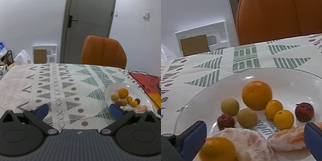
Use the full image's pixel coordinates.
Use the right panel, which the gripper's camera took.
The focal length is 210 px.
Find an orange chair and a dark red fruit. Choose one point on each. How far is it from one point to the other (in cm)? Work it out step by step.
Orange chair: at (298, 8), depth ~ 76.6 cm
Dark red fruit: at (304, 112), depth ~ 24.9 cm
Offset across the image ~ 32.2 cm
Depth offset = 76.6 - 24.9 = 51.7 cm
Straight-line distance = sqrt(offset across the image**2 + depth offset**2) = sqrt(32.2**2 + 51.7**2) = 60.9 cm
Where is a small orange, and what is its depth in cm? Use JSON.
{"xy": [217, 152], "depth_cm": 19.7}
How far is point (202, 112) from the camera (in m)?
0.285
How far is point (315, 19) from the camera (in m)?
0.765
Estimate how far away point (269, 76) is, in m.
0.321
